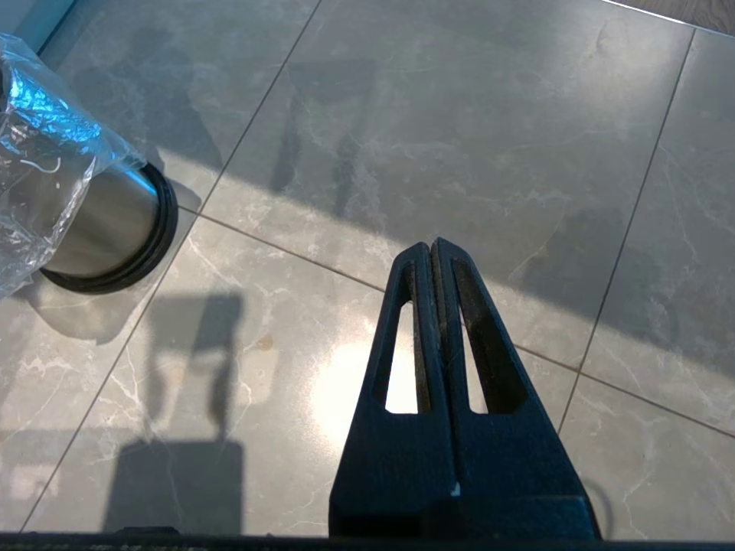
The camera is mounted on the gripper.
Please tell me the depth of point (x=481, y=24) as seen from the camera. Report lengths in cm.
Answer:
78.9
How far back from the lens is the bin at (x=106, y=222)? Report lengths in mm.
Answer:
638
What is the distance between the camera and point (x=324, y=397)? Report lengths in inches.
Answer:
26.0
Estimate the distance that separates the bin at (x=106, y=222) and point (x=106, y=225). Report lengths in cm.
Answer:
0.5
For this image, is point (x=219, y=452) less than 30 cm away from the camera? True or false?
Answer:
False.
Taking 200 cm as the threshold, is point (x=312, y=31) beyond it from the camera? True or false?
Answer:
False.
